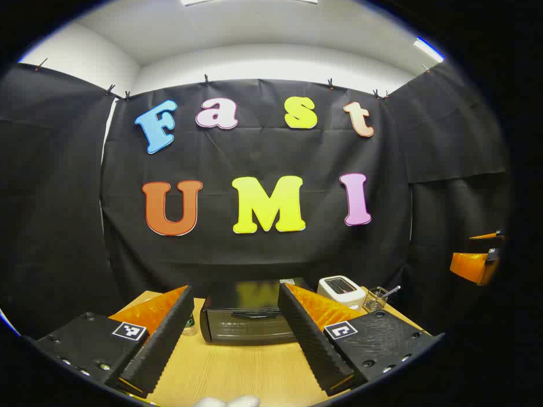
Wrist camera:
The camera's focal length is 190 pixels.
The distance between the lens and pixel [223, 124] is 82.4cm.
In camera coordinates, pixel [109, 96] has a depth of 59.6cm.
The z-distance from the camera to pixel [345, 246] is 84.4cm.
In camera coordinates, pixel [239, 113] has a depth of 84.4cm.
